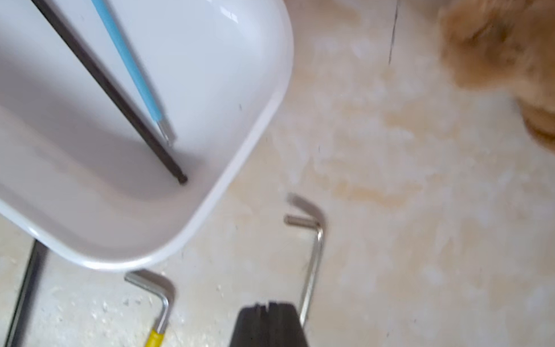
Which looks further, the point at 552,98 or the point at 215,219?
the point at 215,219

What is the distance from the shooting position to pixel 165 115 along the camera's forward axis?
24.9 centimetres

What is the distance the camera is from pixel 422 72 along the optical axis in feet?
0.88

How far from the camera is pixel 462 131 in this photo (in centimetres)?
27.6

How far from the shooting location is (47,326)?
0.850 ft

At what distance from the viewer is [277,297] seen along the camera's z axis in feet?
0.90

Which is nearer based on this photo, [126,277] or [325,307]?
[126,277]

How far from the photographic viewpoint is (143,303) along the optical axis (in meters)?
0.27

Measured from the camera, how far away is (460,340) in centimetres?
29.4

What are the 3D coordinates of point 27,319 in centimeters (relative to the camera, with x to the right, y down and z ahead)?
(-16.5, 8.8, 25.7)

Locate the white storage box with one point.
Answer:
(278, 79)

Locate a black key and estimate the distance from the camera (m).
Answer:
[84,54], 0.239 m

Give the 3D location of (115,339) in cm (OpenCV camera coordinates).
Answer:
(-10.8, 10.1, 26.5)

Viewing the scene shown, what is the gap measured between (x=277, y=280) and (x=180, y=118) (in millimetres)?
121

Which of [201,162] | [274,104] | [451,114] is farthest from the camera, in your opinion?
[451,114]

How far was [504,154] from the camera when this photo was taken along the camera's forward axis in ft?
0.92

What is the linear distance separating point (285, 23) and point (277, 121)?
0.245ft

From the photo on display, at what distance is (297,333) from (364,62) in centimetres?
20.7

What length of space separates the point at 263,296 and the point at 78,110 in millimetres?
169
